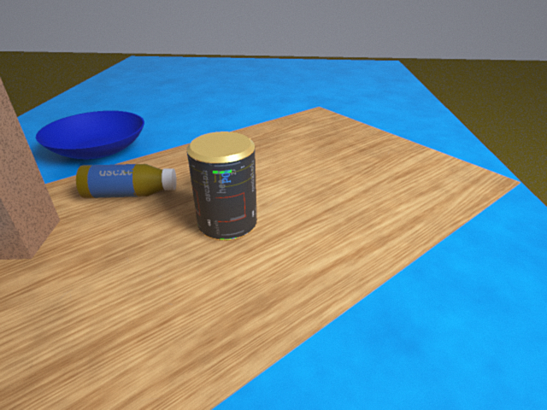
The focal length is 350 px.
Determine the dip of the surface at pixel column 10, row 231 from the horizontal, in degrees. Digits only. 90
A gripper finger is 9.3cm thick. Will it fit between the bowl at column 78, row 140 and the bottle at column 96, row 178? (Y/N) N
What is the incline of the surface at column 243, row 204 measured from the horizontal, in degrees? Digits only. 90
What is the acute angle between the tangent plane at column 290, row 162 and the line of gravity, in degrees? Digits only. 90
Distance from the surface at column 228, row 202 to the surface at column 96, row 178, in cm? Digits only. 20.5
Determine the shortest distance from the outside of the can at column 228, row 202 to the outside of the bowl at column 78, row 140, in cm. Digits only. 21.1
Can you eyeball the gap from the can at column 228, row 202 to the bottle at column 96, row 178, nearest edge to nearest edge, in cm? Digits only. 6.2
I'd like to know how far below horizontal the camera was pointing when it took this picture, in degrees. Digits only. 34
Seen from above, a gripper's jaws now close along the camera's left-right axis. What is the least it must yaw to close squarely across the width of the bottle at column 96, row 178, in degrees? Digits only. 86
